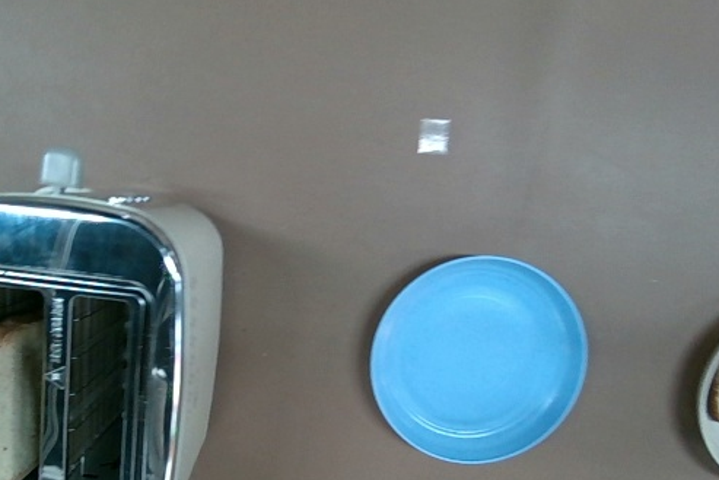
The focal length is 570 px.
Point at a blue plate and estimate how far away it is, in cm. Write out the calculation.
Position in the image: (480, 350)
Opposite edges: (401, 436), (556, 282)
Apparent size = √((556 − 401)² + (436 − 282)²) = 218 px
Physical size ≈ 20.0 cm
Depth = focal length × physical size ÷ apparent size = 570 × 20.0 ÷ 218 = 52.3 cm
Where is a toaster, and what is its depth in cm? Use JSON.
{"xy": [120, 270], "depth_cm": 33.2}
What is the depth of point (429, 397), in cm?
53.7
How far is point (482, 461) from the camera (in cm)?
53.6
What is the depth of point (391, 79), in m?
0.486
